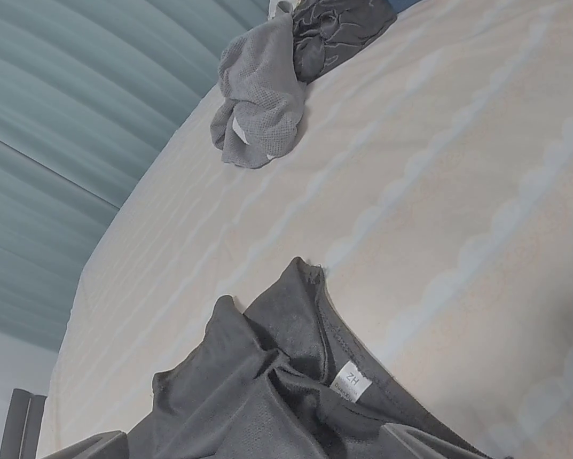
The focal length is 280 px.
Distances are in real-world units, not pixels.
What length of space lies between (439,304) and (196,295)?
0.822 ft

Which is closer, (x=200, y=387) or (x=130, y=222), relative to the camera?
(x=200, y=387)

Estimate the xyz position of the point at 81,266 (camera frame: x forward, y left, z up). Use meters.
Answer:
(1.557, 1.375, -0.189)

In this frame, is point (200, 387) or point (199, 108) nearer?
point (200, 387)

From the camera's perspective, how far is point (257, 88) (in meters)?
0.324

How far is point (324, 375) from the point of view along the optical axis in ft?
0.484

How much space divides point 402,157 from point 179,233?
1.151ft

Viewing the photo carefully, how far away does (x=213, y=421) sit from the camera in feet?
0.548

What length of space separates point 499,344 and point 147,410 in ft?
1.088

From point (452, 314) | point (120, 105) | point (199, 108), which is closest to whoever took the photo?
point (452, 314)

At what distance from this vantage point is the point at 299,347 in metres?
0.170

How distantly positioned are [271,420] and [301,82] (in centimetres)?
43.2

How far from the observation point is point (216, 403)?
0.177m

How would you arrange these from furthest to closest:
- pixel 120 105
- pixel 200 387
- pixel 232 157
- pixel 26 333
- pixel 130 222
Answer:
1. pixel 26 333
2. pixel 120 105
3. pixel 130 222
4. pixel 232 157
5. pixel 200 387

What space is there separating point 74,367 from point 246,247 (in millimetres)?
666

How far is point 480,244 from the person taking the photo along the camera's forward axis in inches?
5.59

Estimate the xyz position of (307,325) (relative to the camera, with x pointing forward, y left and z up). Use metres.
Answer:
(0.174, -0.015, -0.062)

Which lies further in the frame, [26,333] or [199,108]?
[26,333]

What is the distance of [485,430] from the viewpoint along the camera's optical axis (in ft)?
0.292

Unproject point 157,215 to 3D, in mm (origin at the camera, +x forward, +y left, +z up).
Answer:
(608, 296, 42)

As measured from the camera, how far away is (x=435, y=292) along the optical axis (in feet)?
0.474

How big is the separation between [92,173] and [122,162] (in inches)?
7.32

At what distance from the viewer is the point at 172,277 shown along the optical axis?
0.370 m
